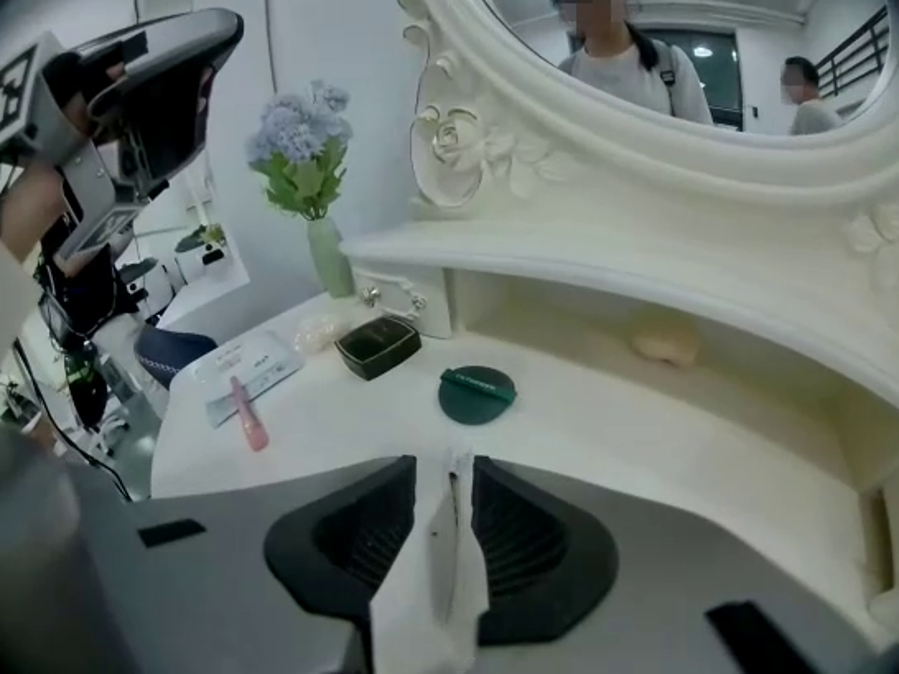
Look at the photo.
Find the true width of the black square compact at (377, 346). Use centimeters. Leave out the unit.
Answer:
7.0
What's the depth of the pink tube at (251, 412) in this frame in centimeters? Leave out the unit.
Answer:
17.5
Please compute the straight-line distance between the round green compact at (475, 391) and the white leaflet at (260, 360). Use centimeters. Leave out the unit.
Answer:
24.2
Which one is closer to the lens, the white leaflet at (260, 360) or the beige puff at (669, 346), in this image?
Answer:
beige puff
